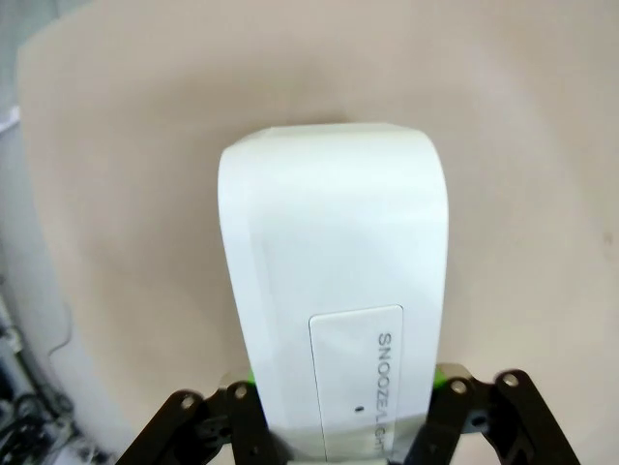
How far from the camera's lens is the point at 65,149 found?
134 millimetres

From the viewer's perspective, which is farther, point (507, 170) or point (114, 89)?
point (507, 170)

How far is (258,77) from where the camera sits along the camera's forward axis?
13.1cm

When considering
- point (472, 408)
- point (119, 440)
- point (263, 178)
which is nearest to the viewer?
point (263, 178)

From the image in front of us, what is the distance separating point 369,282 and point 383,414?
44mm

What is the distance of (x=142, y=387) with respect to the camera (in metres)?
0.18

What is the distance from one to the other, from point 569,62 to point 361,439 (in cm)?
19.8

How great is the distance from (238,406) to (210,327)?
3.07 inches

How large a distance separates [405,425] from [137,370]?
15.4 cm

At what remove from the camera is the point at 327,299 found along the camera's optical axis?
0.08m

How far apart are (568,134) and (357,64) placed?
117 millimetres

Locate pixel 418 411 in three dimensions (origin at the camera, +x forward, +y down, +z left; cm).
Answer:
(9.3, 4.8, -3.0)

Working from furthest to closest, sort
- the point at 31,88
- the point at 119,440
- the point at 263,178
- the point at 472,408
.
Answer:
1. the point at 119,440
2. the point at 31,88
3. the point at 472,408
4. the point at 263,178

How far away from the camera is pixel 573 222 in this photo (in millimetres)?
160

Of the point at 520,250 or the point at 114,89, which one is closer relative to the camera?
the point at 114,89

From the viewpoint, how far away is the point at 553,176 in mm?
151

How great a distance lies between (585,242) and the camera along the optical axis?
165 mm

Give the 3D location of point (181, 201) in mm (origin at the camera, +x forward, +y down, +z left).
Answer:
(147, -21, 60)

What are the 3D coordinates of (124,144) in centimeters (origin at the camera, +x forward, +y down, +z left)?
(13.6, -4.7, 8.6)

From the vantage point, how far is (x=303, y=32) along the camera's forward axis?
0.412 ft

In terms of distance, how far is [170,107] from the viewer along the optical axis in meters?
0.13

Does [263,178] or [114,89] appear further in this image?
[114,89]

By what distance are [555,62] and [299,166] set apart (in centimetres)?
15.9
